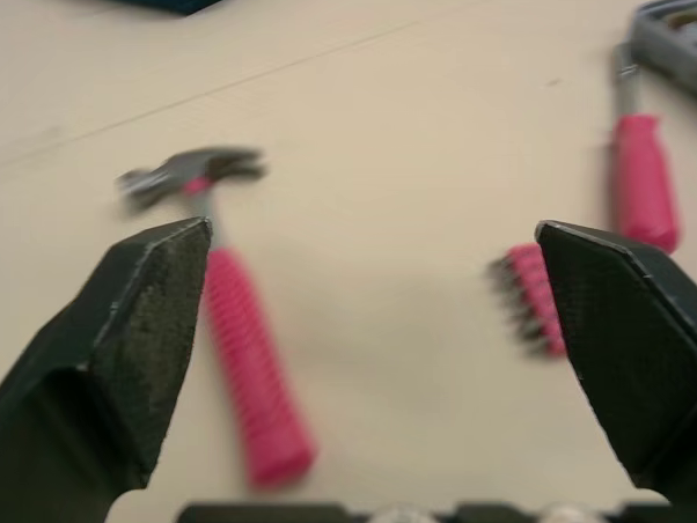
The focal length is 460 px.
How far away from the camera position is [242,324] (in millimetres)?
175

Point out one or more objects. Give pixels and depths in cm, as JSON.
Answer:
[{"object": "hammer", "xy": [232, 352], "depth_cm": 16.9}]

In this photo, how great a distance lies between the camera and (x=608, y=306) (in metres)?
0.073

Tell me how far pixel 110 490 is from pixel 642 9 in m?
0.353

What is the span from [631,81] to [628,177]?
0.308 feet

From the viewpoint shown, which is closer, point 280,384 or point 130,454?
point 130,454

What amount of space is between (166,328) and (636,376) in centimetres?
7.3

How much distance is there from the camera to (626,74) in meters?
0.264

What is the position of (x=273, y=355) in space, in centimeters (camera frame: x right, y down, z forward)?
(-2.8, 3.5, 17.1)

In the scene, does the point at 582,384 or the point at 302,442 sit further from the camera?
the point at 302,442

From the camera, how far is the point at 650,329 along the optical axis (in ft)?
0.208

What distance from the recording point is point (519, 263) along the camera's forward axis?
18.7 centimetres

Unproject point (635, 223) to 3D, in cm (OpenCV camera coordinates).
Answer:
(12.2, -1.6, 19.0)

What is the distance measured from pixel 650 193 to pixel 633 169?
0.017 metres

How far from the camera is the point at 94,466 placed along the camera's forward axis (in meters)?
0.061

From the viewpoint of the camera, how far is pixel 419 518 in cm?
5.7

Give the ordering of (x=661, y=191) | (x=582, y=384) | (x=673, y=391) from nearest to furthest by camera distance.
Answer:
(x=673, y=391), (x=582, y=384), (x=661, y=191)

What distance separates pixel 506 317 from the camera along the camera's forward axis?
17.8 centimetres
